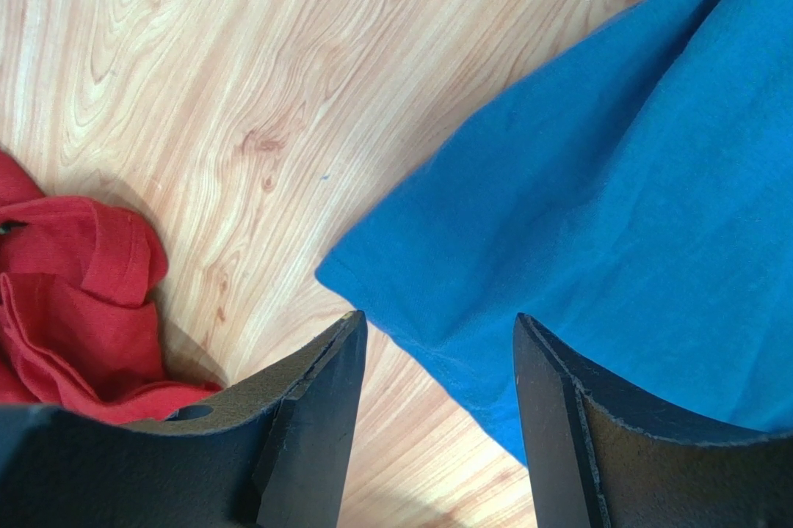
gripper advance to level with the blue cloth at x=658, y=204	5cm
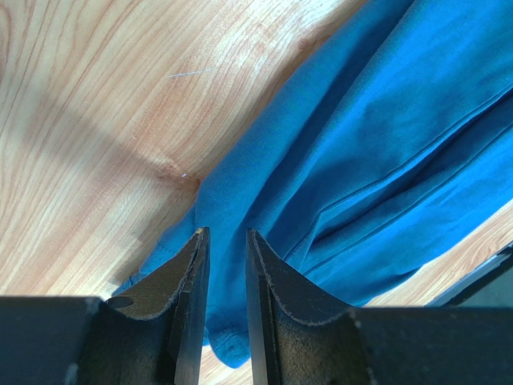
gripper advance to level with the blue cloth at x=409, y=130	6cm
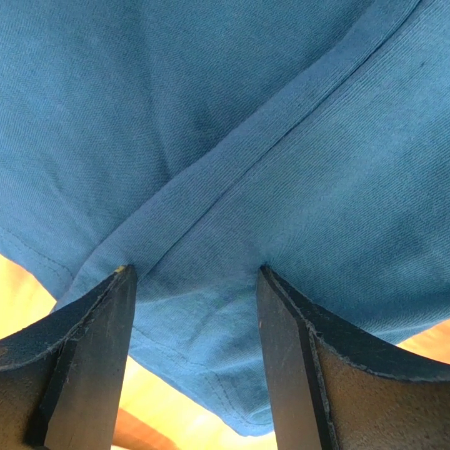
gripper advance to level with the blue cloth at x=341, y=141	1cm
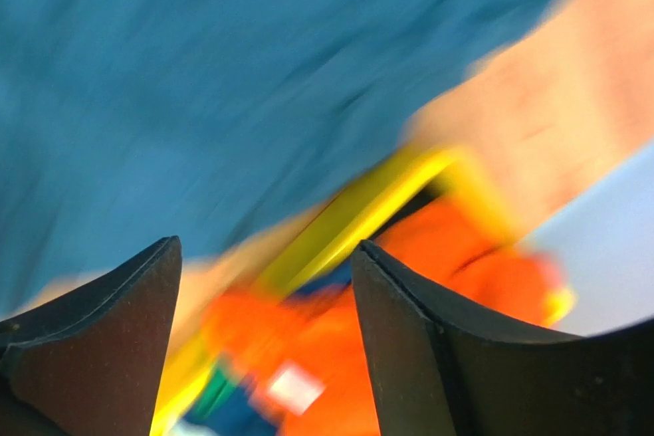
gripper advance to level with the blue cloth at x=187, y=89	14cm
